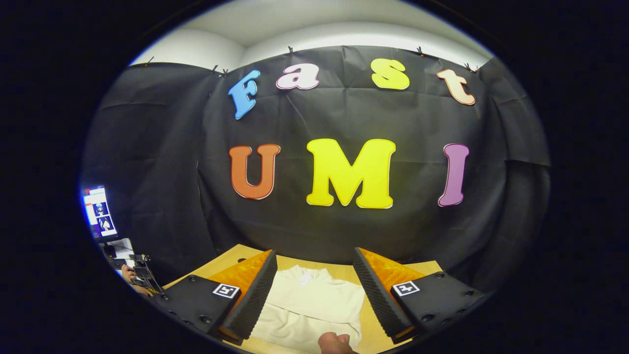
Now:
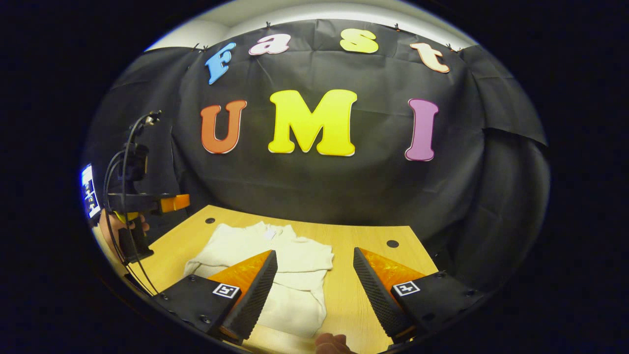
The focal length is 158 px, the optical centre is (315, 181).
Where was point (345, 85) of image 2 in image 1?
[382, 132]
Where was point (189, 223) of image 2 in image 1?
[220, 262]
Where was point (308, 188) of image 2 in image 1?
[346, 237]
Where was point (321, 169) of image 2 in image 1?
[359, 220]
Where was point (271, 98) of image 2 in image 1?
[308, 146]
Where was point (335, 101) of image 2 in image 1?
[374, 153]
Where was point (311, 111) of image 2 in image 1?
[351, 164]
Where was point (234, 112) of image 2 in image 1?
[267, 157]
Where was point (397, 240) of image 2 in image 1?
hidden
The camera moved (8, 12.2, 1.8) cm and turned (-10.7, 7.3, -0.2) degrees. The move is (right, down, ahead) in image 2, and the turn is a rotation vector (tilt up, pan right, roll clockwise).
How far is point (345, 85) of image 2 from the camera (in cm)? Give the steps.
Same point in image 1: (382, 132)
Lens distortion: too large to triangulate
Depth ≈ 54.1 cm
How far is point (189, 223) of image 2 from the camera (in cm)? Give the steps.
Same point in image 1: (220, 262)
Lens distortion: too large to triangulate
Depth ≈ 60.7 cm
